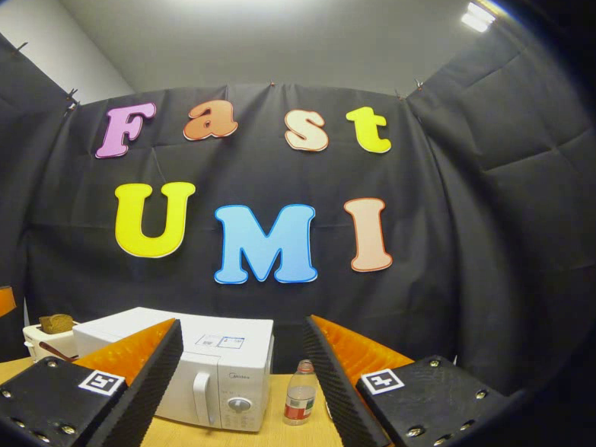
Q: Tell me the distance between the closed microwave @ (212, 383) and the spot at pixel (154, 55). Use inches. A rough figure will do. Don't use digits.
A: one hundred six inches
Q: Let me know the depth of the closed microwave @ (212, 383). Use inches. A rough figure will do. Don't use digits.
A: twelve inches
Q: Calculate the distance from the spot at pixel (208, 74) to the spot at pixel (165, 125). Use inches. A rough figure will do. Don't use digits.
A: sixty-one inches
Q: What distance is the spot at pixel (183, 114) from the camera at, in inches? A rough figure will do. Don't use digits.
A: thirty-eight inches
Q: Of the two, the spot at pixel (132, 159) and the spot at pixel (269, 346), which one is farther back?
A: the spot at pixel (132, 159)
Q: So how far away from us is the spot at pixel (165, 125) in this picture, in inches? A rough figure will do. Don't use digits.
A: thirty-seven inches
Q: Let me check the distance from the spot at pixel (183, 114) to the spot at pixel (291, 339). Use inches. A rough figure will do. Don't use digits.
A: forty-seven inches
